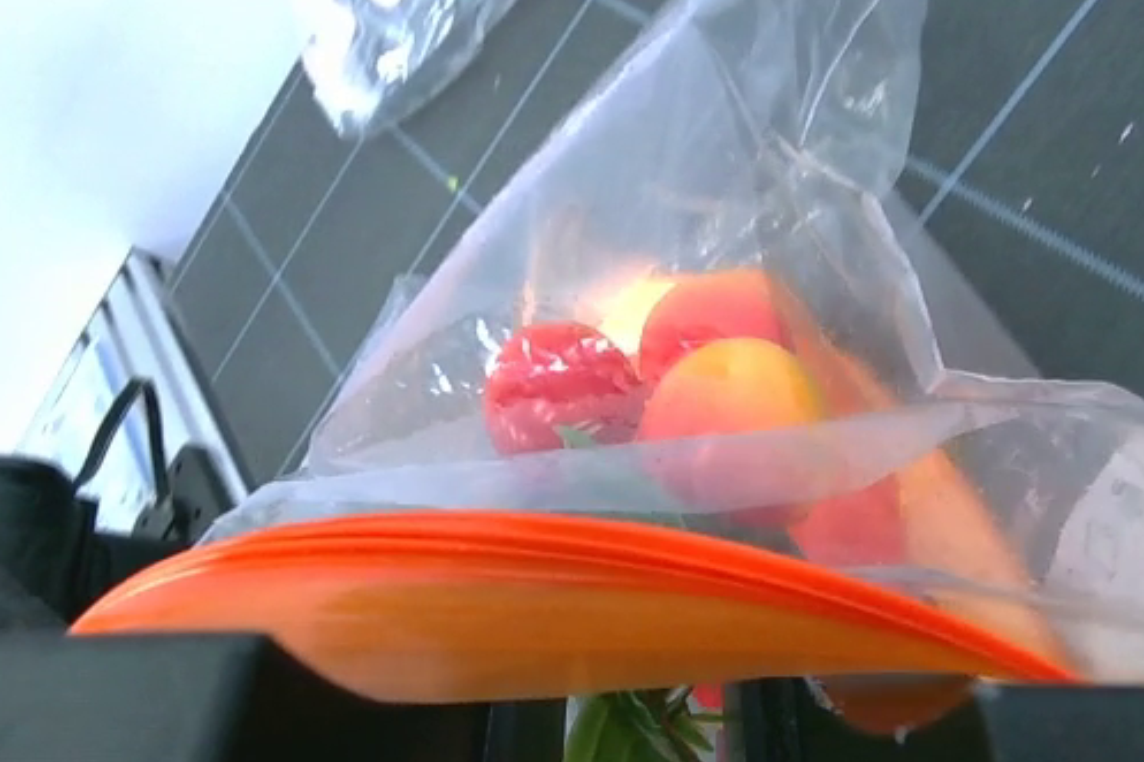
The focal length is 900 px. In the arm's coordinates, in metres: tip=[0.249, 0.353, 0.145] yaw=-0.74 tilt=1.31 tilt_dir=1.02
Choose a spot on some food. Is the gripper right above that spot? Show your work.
Food: at (703, 309)
Where the gripper would land: (923, 616)
Error right in the picture ≈ 0.025 m (as if seen from straight overhead; perspective puts the point's pixel left of the landing spot)
Error up in the picture ≈ 0.022 m
Picture right, in the arm's axes = (cos(yaw), sin(yaw)) = (cos(-0.74), sin(-0.74)) = (0.738, -0.674)
Picture up, in the arm's axes = (-sin(yaw), cos(yaw)) = (0.674, 0.738)
Move = error right × picture right + error up × picture up = 0.025 × (0.738, -0.674) + 0.022 × (0.674, 0.738) = (0.033, -0.001) m
Target = tip + move = (0.249, 0.353) + (0.033, -0.001) = (0.282, 0.352) m
Length of the move = √(0.033² + (-0.001)²) = 0.033 m
Lined up (within 0.02 m)? 0.033 ≥ 0.02, so no
